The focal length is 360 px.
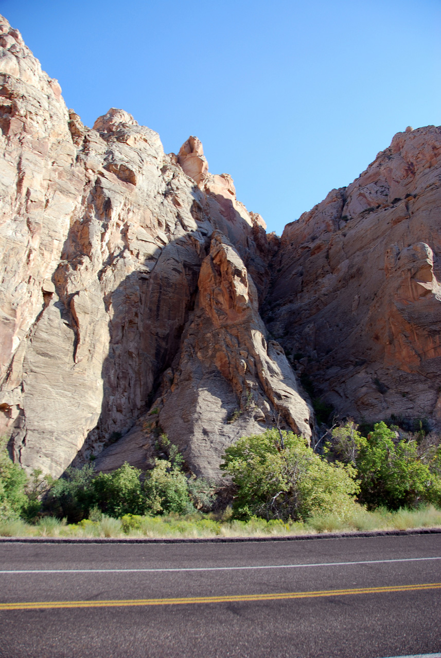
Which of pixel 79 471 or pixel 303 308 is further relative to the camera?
pixel 303 308

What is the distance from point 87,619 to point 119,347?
24.3 metres

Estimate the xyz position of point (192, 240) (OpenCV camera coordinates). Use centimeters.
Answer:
(-293, -918, 3753)

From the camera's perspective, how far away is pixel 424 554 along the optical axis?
8.67 metres

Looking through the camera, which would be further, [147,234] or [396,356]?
[147,234]

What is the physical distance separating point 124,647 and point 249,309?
84.5ft

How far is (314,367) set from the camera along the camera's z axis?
33438 mm

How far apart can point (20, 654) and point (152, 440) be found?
20.1 m

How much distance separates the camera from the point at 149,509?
17594 mm

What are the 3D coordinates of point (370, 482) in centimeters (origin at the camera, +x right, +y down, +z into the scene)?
(770, 793, 1866)

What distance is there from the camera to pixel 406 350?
27.9 m

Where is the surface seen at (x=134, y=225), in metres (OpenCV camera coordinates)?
(-7.94, -9.58, 33.53)

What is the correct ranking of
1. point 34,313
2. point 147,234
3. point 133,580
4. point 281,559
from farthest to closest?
point 147,234, point 34,313, point 281,559, point 133,580

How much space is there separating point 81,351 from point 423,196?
113 feet

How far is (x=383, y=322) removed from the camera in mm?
30312

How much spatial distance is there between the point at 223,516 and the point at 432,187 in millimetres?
35658

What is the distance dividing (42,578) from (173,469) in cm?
1482

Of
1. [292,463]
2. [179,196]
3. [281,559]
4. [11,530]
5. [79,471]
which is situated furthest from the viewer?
[179,196]

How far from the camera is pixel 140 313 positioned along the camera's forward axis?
1211 inches

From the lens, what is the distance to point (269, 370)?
87.5 ft

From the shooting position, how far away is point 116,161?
35281mm

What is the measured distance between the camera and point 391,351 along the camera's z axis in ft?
94.7

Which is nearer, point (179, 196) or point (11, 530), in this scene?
point (11, 530)
